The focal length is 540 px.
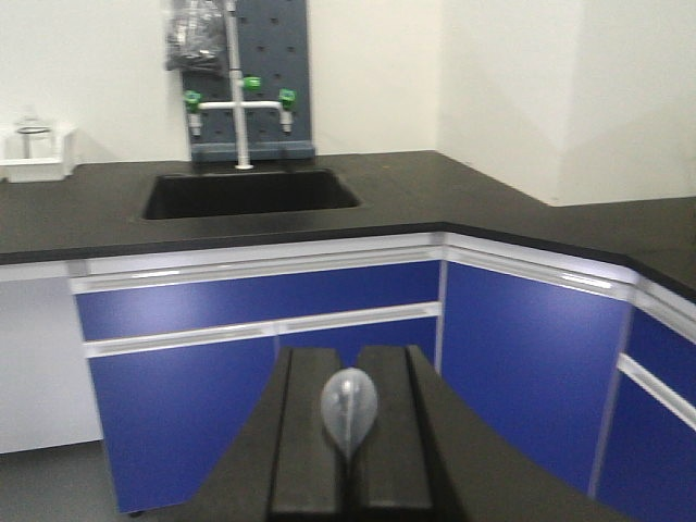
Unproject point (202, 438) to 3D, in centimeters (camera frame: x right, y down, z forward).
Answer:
(-33.1, 45.1, 124.3)

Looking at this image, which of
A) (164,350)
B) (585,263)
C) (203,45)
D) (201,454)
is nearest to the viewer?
(585,263)

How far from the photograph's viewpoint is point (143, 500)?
1.264m

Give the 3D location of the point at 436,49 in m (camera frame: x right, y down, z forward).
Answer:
(0.302, -0.651, 1.807)

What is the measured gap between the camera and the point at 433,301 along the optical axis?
49.81 inches

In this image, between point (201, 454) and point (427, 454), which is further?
point (201, 454)

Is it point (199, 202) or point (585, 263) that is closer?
point (585, 263)

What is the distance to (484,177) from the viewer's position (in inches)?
60.24

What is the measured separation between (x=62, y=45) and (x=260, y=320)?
102.8cm

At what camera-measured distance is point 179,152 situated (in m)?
1.719

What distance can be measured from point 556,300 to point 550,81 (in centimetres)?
51.2

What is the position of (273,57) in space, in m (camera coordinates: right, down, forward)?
(-0.225, -0.575, 1.661)

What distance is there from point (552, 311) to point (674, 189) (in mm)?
519

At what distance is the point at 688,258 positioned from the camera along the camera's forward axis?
3.225 feet

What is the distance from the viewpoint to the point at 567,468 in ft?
3.927

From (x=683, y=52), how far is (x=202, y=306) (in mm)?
1201

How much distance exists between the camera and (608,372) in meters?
1.087

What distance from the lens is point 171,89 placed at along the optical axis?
164.7cm

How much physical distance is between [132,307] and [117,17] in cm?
92.3

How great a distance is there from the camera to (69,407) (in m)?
1.511

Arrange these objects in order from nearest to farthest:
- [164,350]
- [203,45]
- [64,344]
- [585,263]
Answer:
[585,263] < [164,350] < [64,344] < [203,45]

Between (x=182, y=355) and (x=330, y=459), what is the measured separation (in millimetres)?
1156

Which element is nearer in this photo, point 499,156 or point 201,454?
point 201,454
